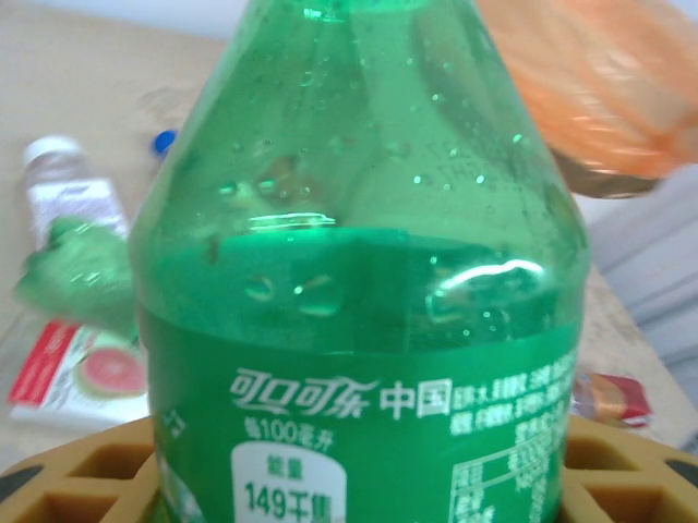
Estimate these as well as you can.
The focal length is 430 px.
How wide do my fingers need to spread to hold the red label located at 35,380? 1.8 cm
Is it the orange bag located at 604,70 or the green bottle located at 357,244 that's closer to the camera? the green bottle
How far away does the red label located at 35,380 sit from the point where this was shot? 24.3 cm
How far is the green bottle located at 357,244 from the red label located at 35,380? 27.5 cm
